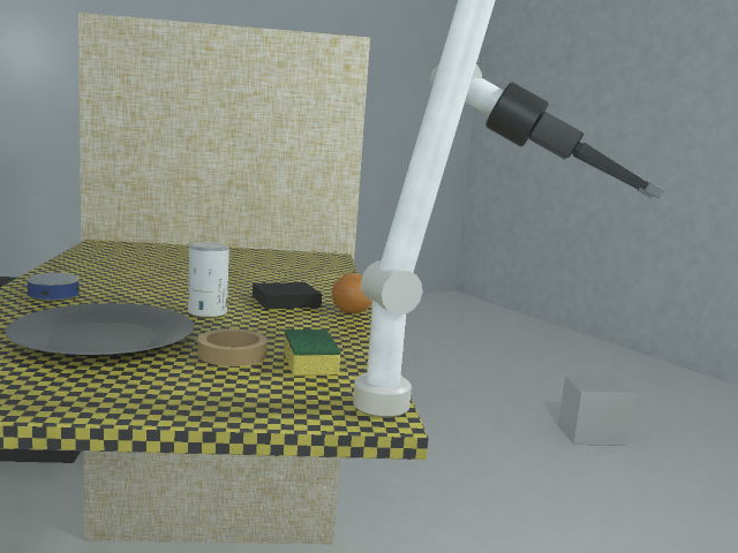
What is the true 3D distance from the plate at (x=99, y=328) to the can at (x=53, y=287)? Roughly is fine.
=> Best guess: 198 mm.
Say which is nearer to the lens: the box at (x=286, y=295) or the plate at (x=99, y=328).
=> That's the plate.
Is the can at (x=53, y=287) nearer than 500 mm to the camera or not? True or false?
=> false
Please determine how far apart the box at (x=286, y=295) and pixel (x=76, y=264) are. Roughly is fine.
=> My estimate is 541 mm.
